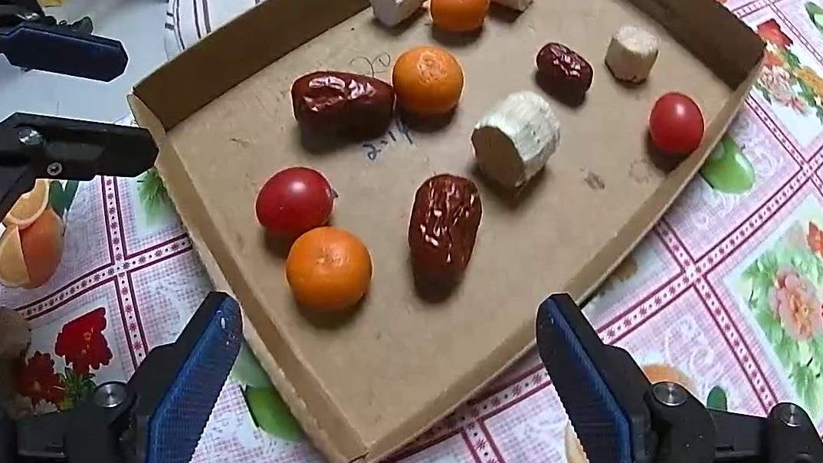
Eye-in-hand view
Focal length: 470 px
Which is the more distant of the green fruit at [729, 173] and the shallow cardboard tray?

The green fruit.

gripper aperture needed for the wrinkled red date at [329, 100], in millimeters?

28 mm.

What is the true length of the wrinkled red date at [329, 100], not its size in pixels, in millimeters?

48 mm.

